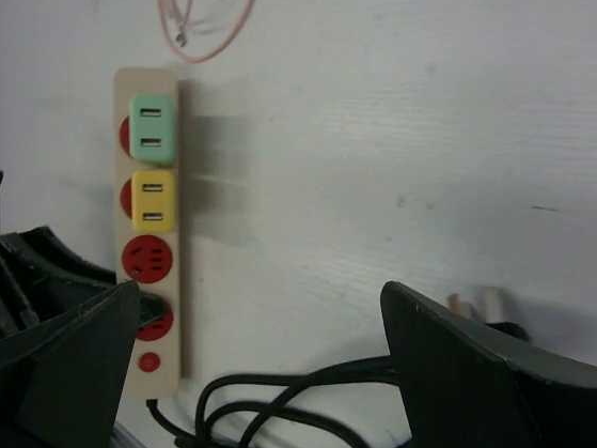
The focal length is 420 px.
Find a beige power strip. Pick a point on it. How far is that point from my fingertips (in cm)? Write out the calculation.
Where the fingertips would meet: pixel (259, 292), depth ≈ 14.9 cm
Beige power strip: pixel (146, 256), depth ≈ 31.1 cm
Forward = object depth − fingertip depth = 31.1 − 14.9 = 16.2 cm
Right of the fingertips ≈ -8.5 cm
Down from the fingertips ≈ -0.7 cm
Distance = √(forward² + right² + down²) = √(16.2² + (-8.5)² + (-0.7)²) = 18.3 cm
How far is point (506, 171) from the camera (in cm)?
18.3
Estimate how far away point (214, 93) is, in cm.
30.3
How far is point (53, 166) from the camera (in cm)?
49.7
